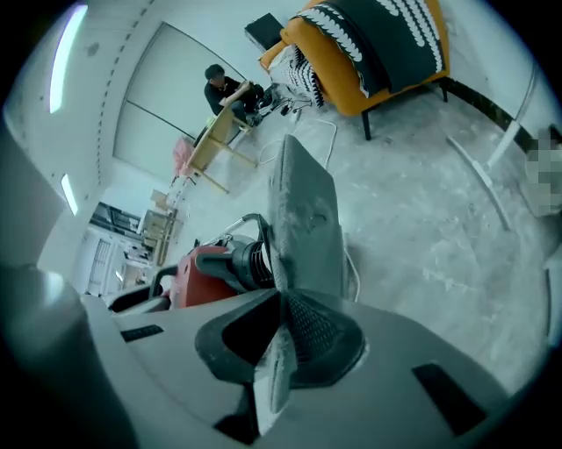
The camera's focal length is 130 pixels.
Roughly how far is the point at (x=326, y=117) from the ribbed black collar at (x=255, y=262) in the actual scene? Answer in cm. Format: JSON -> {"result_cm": 98.8}
Estimate how far from the lens the point at (x=248, y=132) is. Answer in cm. Format: JSON -> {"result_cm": 156.2}
The ribbed black collar at (x=255, y=262) vs the point at (x=219, y=164): is the first one nearer the camera? Format: JSON -> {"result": true}
Let me know the depth of the point at (x=353, y=141). Answer in cm. Format: JSON -> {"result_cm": 53.9}
What's the range from the camera to the point at (x=222, y=259)? Answer in cm. Format: JSON -> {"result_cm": 15.0}
Is it the case that the point at (x=326, y=114) lies farther from the camera than the point at (x=181, y=227)? Format: JSON -> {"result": false}
distance camera the point at (x=326, y=117)
Answer in cm. Format: JSON -> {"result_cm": 70.5}
